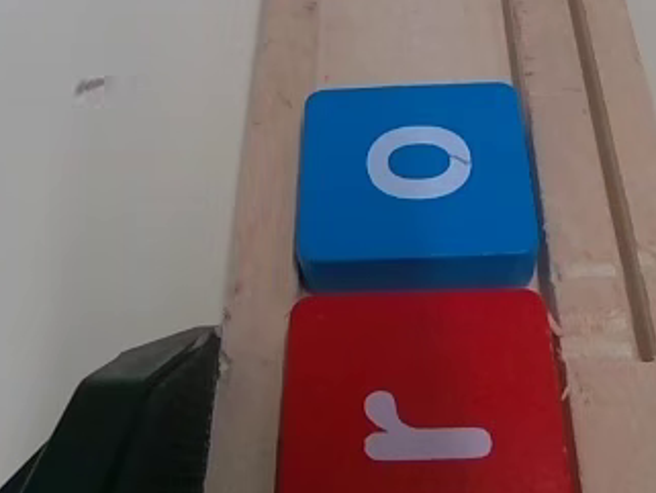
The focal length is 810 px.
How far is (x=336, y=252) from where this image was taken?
0.10 metres

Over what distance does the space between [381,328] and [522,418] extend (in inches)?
0.77

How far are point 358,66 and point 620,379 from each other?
0.07 m

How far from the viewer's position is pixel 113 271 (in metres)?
0.14

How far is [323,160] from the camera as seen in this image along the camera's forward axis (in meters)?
0.11

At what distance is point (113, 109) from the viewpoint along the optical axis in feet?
0.53

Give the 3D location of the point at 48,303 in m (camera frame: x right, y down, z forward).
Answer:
(-0.047, 0.010, 0.139)

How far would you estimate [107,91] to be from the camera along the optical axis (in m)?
0.16

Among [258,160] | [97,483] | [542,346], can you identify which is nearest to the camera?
[97,483]

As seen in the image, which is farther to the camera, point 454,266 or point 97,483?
point 454,266

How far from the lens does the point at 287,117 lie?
0.413 ft

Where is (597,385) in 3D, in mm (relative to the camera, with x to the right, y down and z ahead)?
(32, 17, 93)

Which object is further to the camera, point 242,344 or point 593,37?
point 593,37

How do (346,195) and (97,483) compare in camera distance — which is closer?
(97,483)

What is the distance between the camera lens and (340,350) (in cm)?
9.4

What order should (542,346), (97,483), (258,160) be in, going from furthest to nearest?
(258,160) → (542,346) → (97,483)

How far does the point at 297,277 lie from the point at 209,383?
18 mm

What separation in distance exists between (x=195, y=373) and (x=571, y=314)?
0.05 metres

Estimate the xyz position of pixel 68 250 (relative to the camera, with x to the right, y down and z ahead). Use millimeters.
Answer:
(-45, 1, 144)

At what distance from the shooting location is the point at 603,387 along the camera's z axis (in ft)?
0.30

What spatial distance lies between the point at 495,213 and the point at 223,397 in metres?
0.04

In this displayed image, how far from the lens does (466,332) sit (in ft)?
0.30
